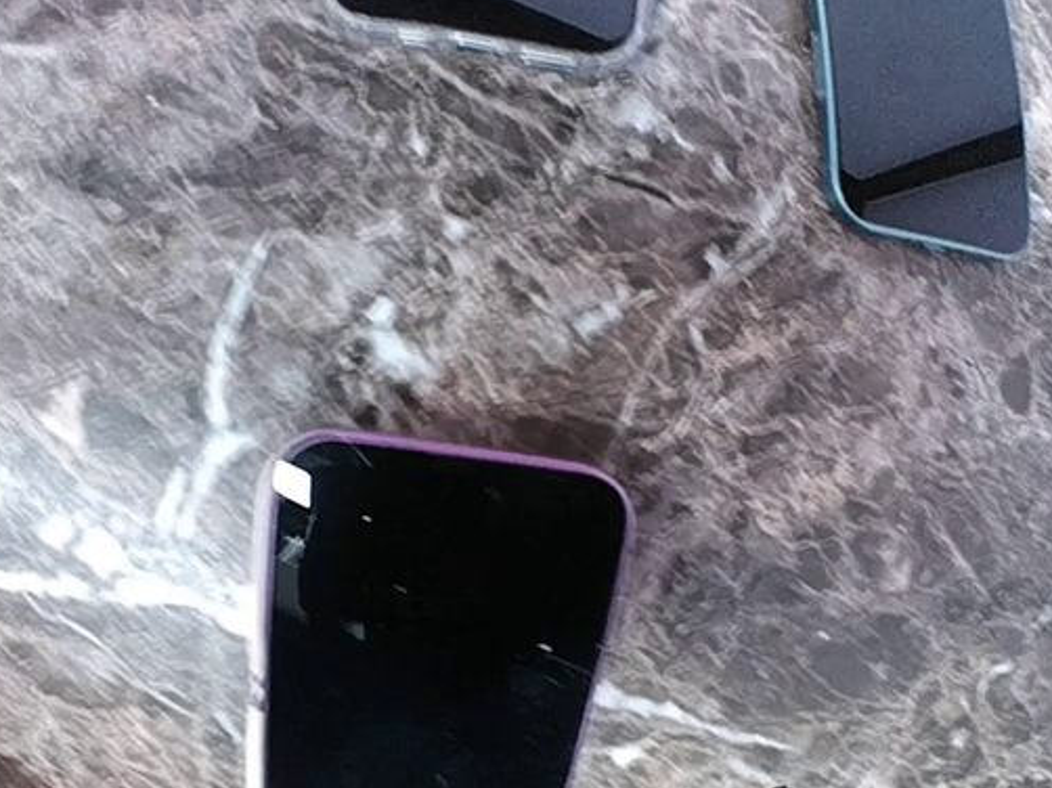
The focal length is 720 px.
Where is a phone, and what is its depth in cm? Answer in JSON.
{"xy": [439, 579], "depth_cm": 14.2}
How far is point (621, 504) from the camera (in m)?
0.138
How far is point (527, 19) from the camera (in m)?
0.135
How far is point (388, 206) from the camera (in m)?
0.149
